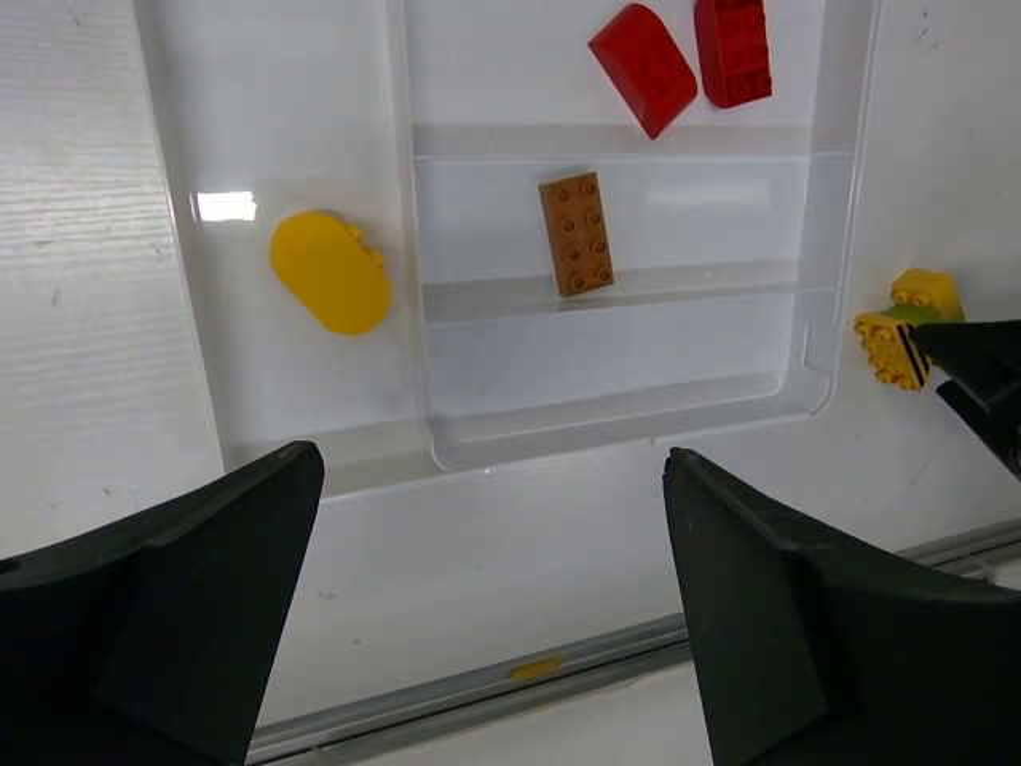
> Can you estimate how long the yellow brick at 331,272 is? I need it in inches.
2.5 in
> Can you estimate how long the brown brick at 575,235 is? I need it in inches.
2.5 in
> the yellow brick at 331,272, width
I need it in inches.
1.6 in
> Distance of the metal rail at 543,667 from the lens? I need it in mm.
447 mm
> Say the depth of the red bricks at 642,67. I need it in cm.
32.6 cm
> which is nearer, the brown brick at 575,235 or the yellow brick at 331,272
the yellow brick
